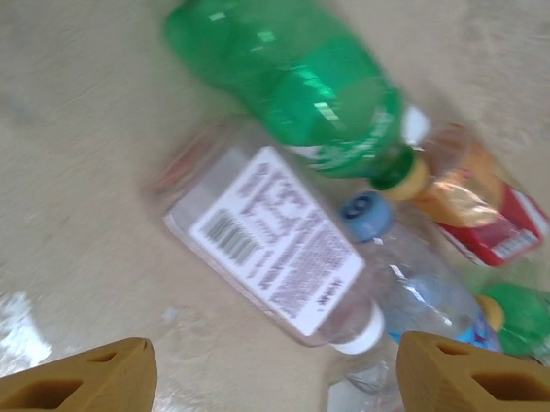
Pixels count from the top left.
**How far is the green bottle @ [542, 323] from the fingertips along the camera's axes (x right, y down, z forward)? Express x, y, z in centimeters as the signed offset from the fingertips to it.**
(22.8, 5.8, 22.0)

**the fingertips are the origin. camera axes are x right, y down, z forward. where is the white barcode label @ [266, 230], in centimeters?**
(-0.2, -2.6, 8.3)

